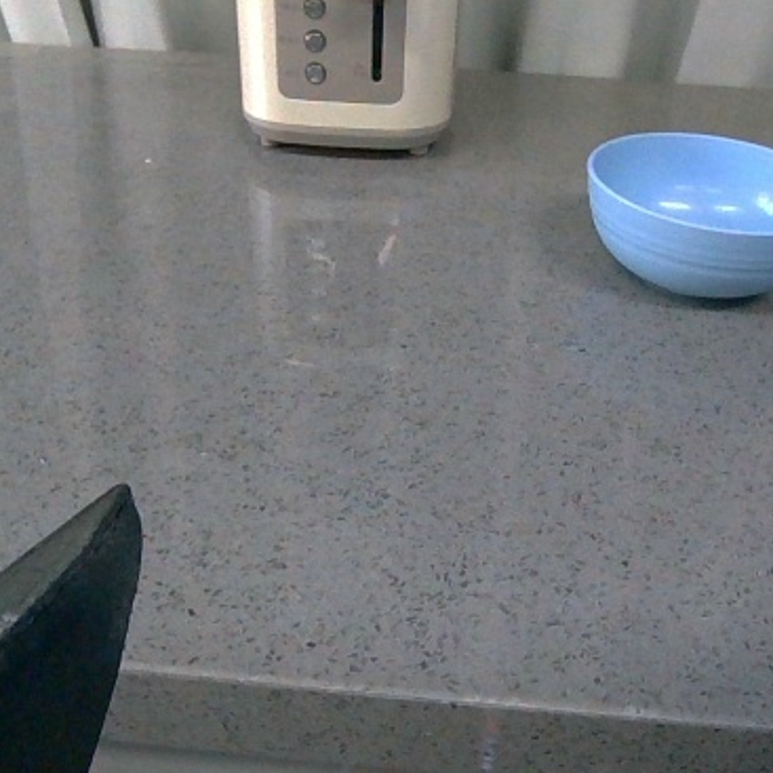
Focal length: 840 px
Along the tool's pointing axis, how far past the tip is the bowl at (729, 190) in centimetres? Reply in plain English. Estimated 38.7 centimeters.
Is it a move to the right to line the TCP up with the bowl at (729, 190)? Yes
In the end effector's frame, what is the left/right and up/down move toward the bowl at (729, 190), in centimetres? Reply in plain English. Go 18.1 centimeters right and 9.8 centimeters down.
